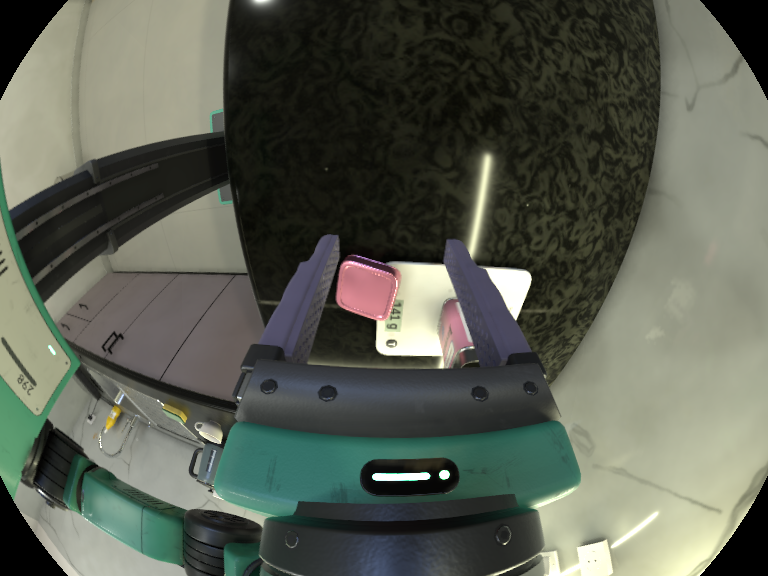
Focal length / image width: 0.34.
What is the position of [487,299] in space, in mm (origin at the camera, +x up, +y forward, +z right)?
(-5, 106, 45)

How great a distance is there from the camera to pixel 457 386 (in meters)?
0.059

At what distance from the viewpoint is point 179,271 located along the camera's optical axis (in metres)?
1.342

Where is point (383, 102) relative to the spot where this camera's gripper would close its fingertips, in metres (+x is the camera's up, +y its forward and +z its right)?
(0.171, 0.059, -0.006)

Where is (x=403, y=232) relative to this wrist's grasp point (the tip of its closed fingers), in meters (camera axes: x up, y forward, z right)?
(0.042, 0.146, 0.019)

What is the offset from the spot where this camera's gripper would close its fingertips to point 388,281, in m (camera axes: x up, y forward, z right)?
(-0.018, 0.143, 0.000)

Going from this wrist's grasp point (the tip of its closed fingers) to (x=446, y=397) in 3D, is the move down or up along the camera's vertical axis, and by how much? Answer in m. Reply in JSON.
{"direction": "down", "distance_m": 0.052}

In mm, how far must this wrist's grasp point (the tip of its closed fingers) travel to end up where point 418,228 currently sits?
155

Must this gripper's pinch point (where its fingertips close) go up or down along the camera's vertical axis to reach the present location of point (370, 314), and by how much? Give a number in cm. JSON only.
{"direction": "down", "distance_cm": 6.1}

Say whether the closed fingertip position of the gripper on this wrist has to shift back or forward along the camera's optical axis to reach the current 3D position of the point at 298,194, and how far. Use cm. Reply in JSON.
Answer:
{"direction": "forward", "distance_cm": 11.8}

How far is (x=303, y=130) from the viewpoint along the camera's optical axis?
241 millimetres

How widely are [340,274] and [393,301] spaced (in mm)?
75

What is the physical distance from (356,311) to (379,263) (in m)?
0.075

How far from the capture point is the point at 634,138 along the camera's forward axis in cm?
20.3

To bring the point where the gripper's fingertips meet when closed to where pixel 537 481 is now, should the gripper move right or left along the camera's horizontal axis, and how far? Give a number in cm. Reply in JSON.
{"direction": "right", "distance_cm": 2.6}

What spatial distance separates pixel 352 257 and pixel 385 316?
0.088 metres

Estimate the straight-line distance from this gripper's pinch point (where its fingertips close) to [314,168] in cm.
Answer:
17.3

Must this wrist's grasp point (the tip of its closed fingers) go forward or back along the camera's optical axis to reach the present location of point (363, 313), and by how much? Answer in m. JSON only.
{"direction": "forward", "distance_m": 0.178}

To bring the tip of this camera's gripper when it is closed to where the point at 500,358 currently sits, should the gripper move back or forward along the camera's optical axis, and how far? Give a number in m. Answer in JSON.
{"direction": "back", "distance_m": 0.086}

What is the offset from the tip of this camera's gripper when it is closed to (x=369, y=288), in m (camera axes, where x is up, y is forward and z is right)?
(-0.027, 0.155, -0.024)
